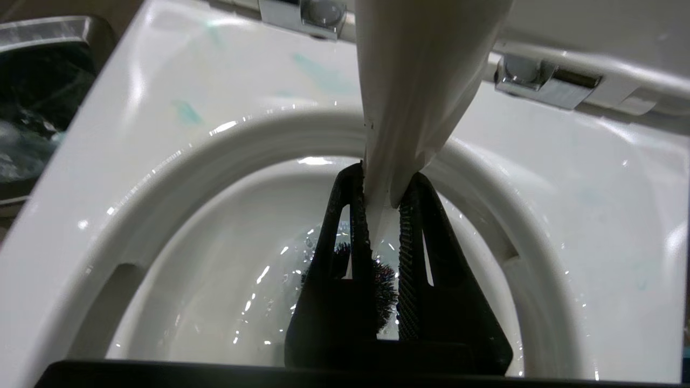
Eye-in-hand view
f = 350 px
From where the picture was taken, the seat hinges near <544, 81> are about 23.0 centimetres away.
distance from the seat hinges near <544, 81> to point <19, 175> is roughly 49.3 centimetres
The estimated depth of point <592, 334> from the camera is 19.6 centimetres.
The camera sees point <149, 166> at a depth of 21.0 centimetres.
The depth at point <275, 56> is 24.1 centimetres.
Between point <149, 166> and point <275, 56>, the distance is 11.0 centimetres.
